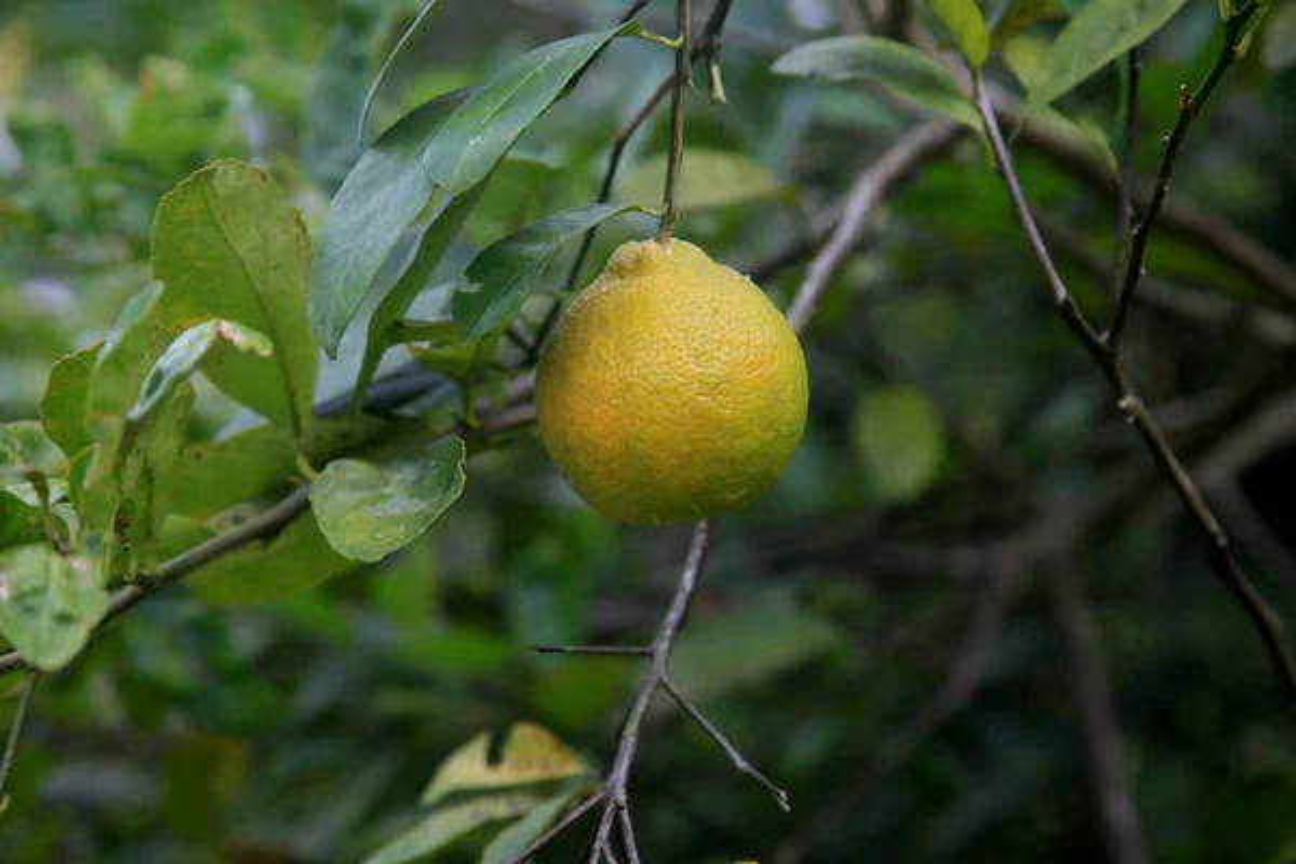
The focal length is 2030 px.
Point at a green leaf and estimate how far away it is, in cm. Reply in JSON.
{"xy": [240, 281], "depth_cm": 53.0}
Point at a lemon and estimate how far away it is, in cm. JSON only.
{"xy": [670, 387], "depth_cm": 49.1}
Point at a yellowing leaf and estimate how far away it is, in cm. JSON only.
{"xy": [510, 763], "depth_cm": 60.6}
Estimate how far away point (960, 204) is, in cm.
88.7
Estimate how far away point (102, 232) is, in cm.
79.7
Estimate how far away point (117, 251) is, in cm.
81.4
